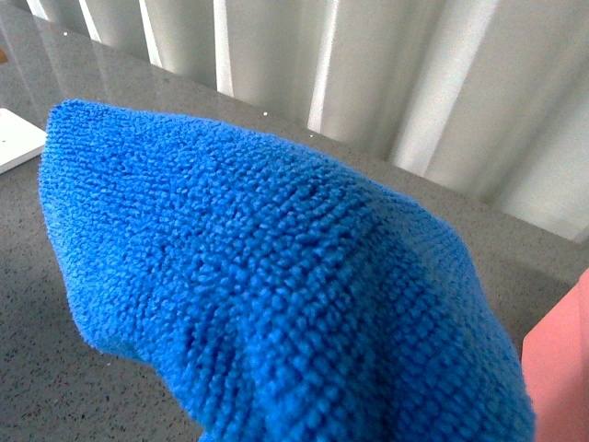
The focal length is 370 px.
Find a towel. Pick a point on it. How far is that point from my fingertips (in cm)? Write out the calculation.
Where the fingertips would meet: pixel (323, 307), depth ≈ 10.0 cm
Towel: pixel (276, 295), depth ≈ 6.2 cm
Forward = object depth − fingertip depth = 6.2 − 10.0 = -3.8 cm
Right of the fingertips ≈ -1.1 cm
Down from the fingertips ≈ -1.1 cm
Distance = √(forward² + right² + down²) = √((-3.8)² + (-1.1)² + (-1.1)²) = 4.1 cm
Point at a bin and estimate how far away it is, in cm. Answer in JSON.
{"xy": [561, 378], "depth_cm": 24.6}
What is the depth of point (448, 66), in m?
0.395
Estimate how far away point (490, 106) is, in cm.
40.7
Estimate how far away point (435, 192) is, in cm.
47.2
